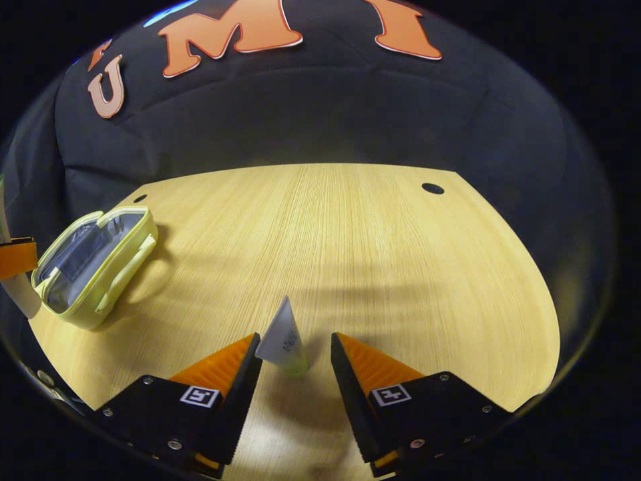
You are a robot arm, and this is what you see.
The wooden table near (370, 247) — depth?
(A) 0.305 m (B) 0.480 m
A
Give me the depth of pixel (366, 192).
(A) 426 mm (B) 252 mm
A
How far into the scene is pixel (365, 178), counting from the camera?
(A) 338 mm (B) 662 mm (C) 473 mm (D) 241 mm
C
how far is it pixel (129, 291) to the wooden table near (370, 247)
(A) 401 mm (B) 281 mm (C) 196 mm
A
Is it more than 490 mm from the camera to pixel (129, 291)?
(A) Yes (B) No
B
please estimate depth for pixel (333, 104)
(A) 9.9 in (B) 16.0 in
B
